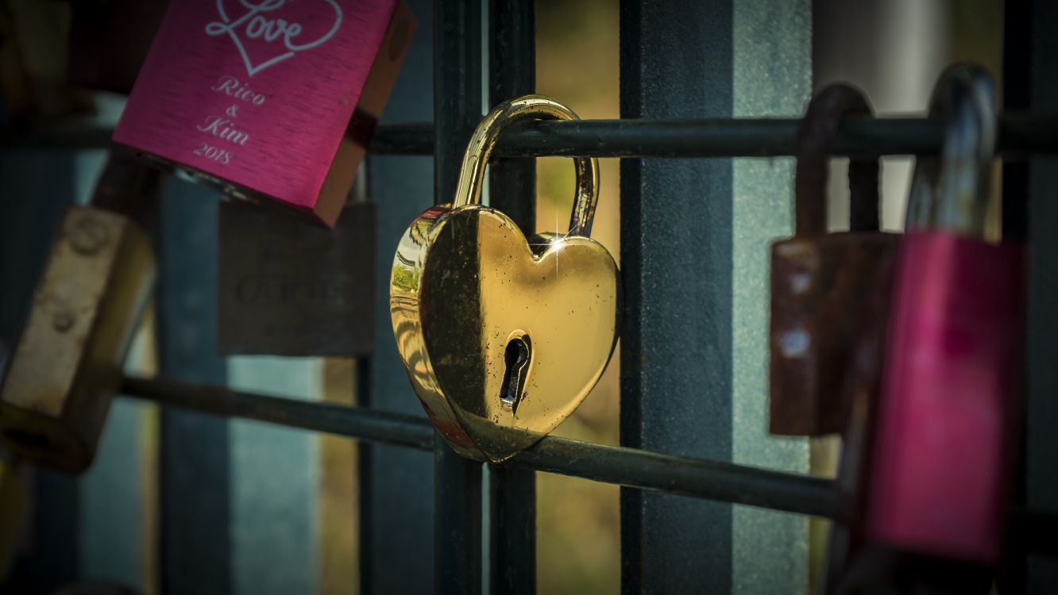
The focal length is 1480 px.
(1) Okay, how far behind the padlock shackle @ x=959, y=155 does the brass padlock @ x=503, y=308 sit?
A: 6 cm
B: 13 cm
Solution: A: 6 cm
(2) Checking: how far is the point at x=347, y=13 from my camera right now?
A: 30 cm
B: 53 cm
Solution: A: 30 cm
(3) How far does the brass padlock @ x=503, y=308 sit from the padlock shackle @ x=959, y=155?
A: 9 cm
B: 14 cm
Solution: A: 9 cm
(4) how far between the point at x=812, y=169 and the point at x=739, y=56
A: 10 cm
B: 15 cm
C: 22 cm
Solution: A: 10 cm
